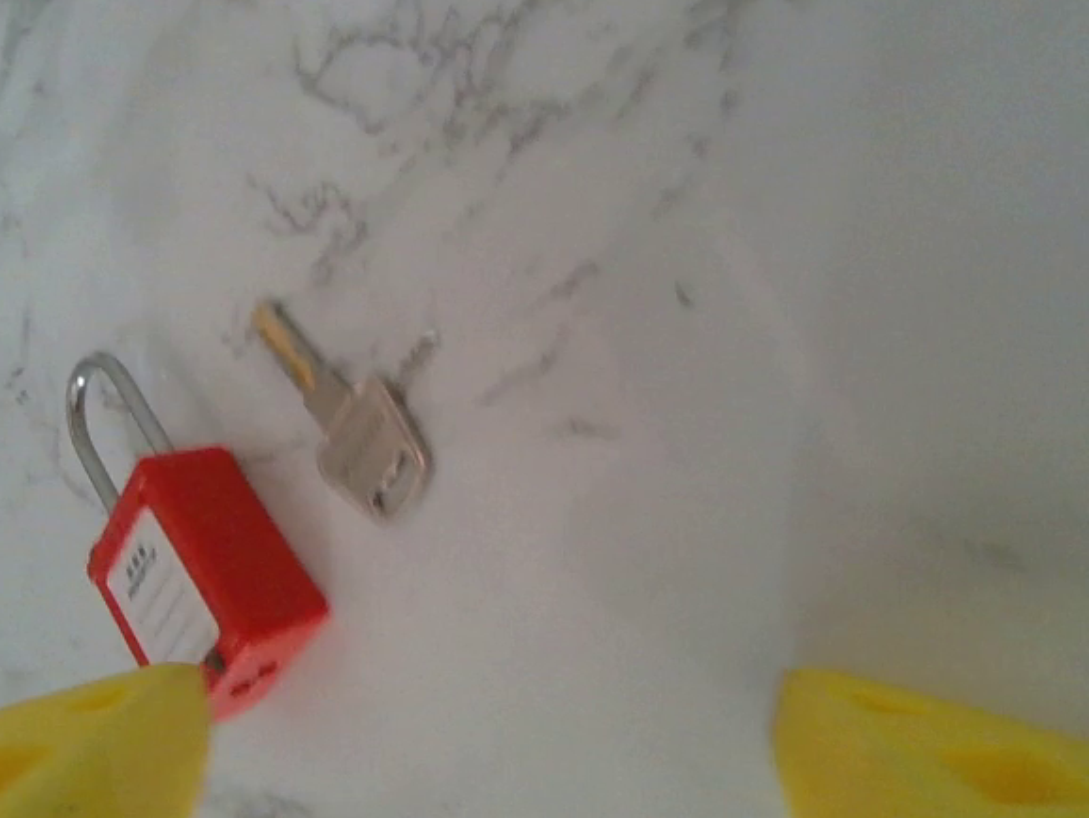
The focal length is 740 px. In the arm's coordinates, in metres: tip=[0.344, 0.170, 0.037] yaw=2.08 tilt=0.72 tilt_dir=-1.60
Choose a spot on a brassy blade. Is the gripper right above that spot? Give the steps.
Brassy blade: pixel (279, 338)
Where the gripper would land: (587, 645)
Error right in the picture: about -0.066 m
Error up in the picture: about 0.047 m
Picture right, in the arm's axes = (cos(yaw), sin(yaw)) = (cos(2.08), sin(2.08)) = (-0.487, 0.873)
Picture up, in the arm's axes = (-sin(yaw), cos(yaw)) = (-0.873, -0.487)
Move = error right * picture right + error up * picture up = -0.066 * (-0.487, 0.873) + 0.047 * (-0.873, -0.487) = (-0.009, -0.081) m
New position = tip + move = (0.344, 0.170) + (-0.009, -0.081) = (0.335, 0.089) m
Distance to move = sqrt((-0.009)^2 + (-0.081)^2) = 0.081 m
Lined up (within 0.02 m)? 0.081 >= 0.02, so no
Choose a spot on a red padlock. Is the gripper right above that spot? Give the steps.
Red padlock: pixel (202, 573)
Where the gripper would land: (587, 645)
Error right in the picture: about -0.068 m
Error up in the picture: about 0.004 m
Picture right, in the arm's axes = (cos(yaw), sin(yaw)) = (cos(2.08), sin(2.08)) = (-0.487, 0.873)
Picture up, in the arm's axes = (-sin(yaw), cos(yaw)) = (-0.873, -0.487)
Move = error right * picture right + error up * picture up = -0.068 * (-0.487, 0.873) + 0.004 * (-0.873, -0.487) = (0.030, -0.061) m
New position = tip + move = (0.344, 0.170) + (0.030, -0.061) = (0.374, 0.109) m
Distance to move = sqrt(0.030^2 + (-0.061)^2) = 0.068 m
Lined up (within 0.02 m)? 0.068 >= 0.02, so no
